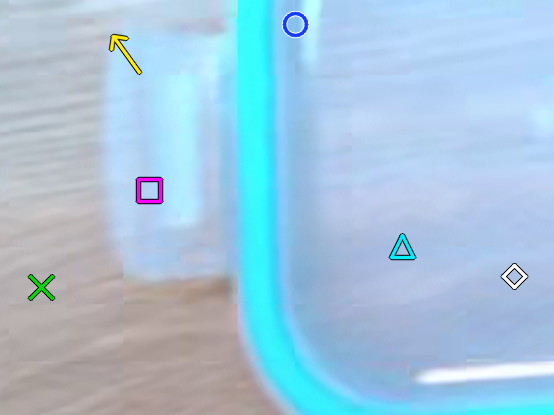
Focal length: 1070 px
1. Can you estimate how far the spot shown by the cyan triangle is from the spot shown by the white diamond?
~0.9 inches
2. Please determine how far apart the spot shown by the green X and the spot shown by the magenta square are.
~1.2 inches
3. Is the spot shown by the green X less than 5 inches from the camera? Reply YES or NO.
NO
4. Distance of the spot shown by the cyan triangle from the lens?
~8.7 inches
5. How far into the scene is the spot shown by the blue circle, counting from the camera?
~9.0 inches
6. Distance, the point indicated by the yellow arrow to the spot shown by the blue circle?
~1.5 inches
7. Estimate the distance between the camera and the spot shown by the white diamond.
~8.5 inches
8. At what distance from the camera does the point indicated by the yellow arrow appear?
~9.2 inches
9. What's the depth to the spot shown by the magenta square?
~9.0 inches
